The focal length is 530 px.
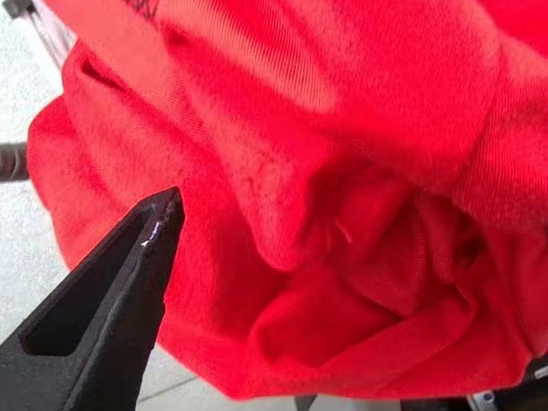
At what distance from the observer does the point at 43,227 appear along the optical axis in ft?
2.151

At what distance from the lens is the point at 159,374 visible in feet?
2.572

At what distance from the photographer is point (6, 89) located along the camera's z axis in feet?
1.857

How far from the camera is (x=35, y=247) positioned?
0.666 metres

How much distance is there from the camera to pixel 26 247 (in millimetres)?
667
